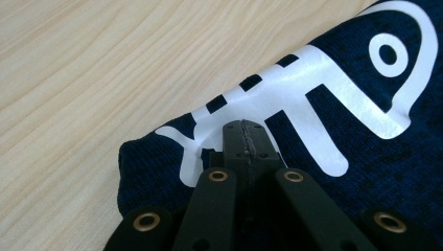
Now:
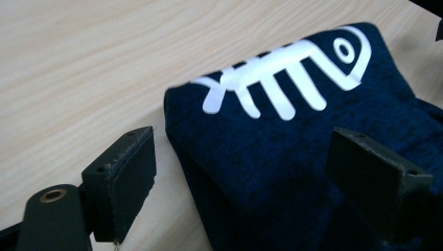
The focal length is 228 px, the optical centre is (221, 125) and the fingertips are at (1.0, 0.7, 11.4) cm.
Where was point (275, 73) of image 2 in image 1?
[267, 118]
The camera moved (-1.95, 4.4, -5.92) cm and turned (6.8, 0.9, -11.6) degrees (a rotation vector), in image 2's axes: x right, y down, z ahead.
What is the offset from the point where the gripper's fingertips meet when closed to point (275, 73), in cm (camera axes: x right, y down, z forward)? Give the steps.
In image 1: (267, 118)
Lens distortion: small
Without the rotation = (267, 118) rotated by (-6.8, -0.9, 11.6) degrees = (261, 154)
Disparity in y = 154 - 73 = 81 px
Pixels from centre = 154 - 125 = 29 px
Depth = (focal length * move down - pixels from centre * move ahead) / disparity = (228 * 4.4 - 29 * (-5.92)) / 81 = (1003.2 - (-171.68)) / 81 = 1174.88 / 81 = 14.5 cm
Right of the camera = (x - centre x) * depth / focal length = (275 - 221) * 14.5 / 228 = 3.4 cm
Down from the camera = (y - centre y) * depth / focal length = (73 - 125) * 14.5 / 228 = -3.3 cm
From the fingertips = (right, down, depth) - fingertips = (3.4, -3.3, 14.5) - (1.0, 0.7, 11.4) = (2.4, -4.0, 3.1) cm
Between the fingers? no
